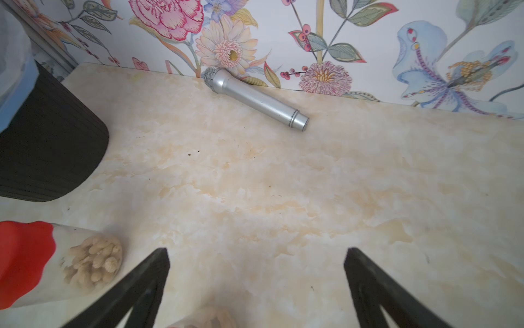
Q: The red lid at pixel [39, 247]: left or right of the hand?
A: left
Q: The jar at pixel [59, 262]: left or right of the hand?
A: left
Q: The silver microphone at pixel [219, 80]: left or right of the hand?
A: left
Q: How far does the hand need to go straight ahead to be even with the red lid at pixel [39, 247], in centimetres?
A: 5.7 centimetres
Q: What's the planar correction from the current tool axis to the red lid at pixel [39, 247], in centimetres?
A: left 21.0 centimetres; down 6.4 centimetres
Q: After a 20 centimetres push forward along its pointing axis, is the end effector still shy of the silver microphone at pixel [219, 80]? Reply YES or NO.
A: YES
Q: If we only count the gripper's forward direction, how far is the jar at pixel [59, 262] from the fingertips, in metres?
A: 0.061 metres
